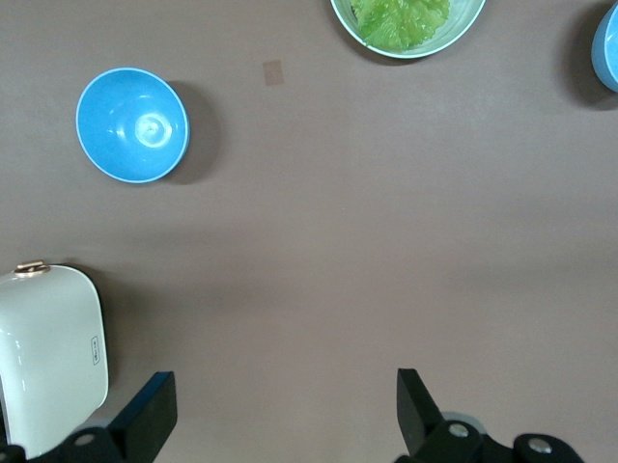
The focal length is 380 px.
Pixel (203, 434) farther than pixel (351, 47) by? Tell me briefly.
Just about 11.5 centimeters.

From the camera, how far is pixel (502, 117)? Tell me briefly.
Depth: 49.6 centimeters.

Estimate how far from the lens pixel (423, 231) is. Tell me briefly.
It's about 52.7 centimeters away.

depth of pixel (115, 231)
Tell me briefly.
Maybe 52.9 centimeters.

